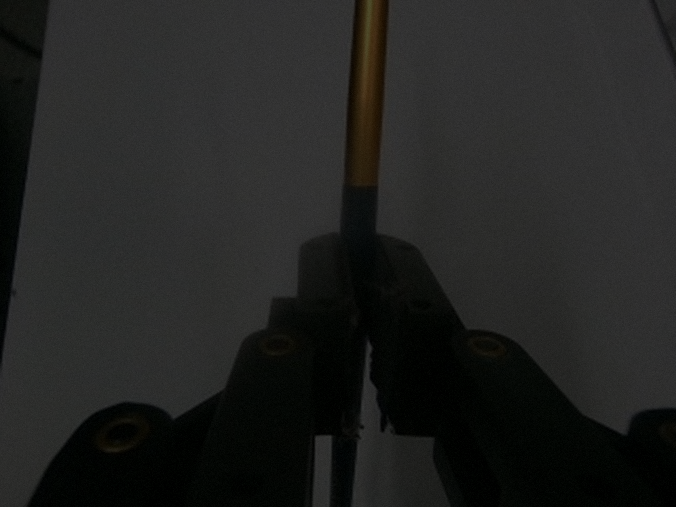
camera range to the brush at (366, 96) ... 7.3 cm
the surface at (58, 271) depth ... 19.6 cm
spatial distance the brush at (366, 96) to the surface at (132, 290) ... 15.8 cm
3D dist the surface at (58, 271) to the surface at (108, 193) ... 4.2 cm
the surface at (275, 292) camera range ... 19.6 cm
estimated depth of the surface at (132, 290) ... 19.4 cm
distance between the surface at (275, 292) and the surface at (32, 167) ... 13.5 cm
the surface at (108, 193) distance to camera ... 20.8 cm
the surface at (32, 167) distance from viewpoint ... 21.2 cm
